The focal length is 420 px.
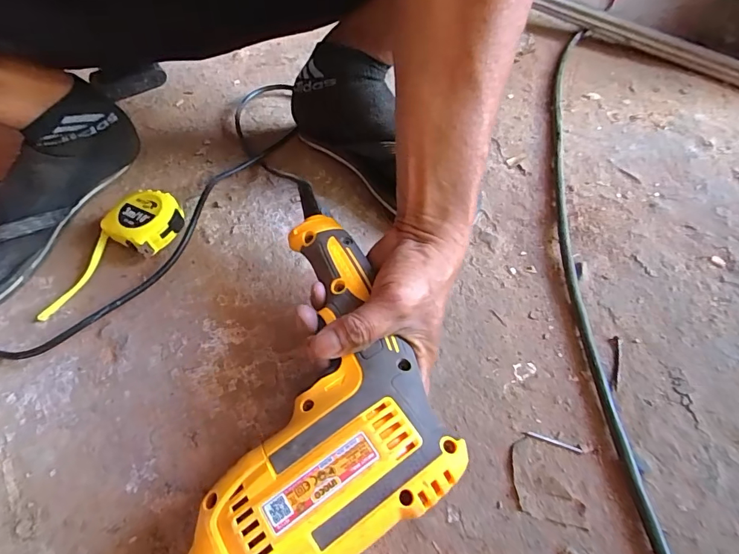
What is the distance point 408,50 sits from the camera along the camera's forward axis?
28.1 cm

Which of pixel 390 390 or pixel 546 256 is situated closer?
pixel 390 390

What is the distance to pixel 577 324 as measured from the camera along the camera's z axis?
352 mm

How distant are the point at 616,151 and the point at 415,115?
314mm

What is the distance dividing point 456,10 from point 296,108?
0.264m

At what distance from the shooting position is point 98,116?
0.402 metres

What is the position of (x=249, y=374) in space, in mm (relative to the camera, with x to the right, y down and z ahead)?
(-95, 77, 326)

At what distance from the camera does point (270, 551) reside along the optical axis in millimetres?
199

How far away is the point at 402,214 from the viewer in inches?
11.92

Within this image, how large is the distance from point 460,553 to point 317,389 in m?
0.134

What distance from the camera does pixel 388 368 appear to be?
256mm

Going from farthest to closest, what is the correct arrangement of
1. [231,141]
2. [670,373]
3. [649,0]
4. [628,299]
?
[649,0] → [231,141] → [628,299] → [670,373]

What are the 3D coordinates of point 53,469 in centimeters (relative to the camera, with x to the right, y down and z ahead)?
(-22.5, 13.8, 28.3)

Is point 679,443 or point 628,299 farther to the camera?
point 628,299

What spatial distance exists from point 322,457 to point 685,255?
374 millimetres

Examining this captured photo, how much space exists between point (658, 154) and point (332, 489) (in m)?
0.486

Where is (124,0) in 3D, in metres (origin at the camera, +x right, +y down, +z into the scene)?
(-0.301, -0.339, 0.510)

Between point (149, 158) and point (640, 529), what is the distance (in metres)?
0.571

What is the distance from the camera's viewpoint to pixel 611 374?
1.074 feet

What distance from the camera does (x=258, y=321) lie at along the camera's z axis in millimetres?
352

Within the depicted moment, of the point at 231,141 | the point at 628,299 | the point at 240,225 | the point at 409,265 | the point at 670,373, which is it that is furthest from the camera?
the point at 231,141

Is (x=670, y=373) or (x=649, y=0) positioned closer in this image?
(x=670, y=373)

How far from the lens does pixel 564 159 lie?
0.473 m
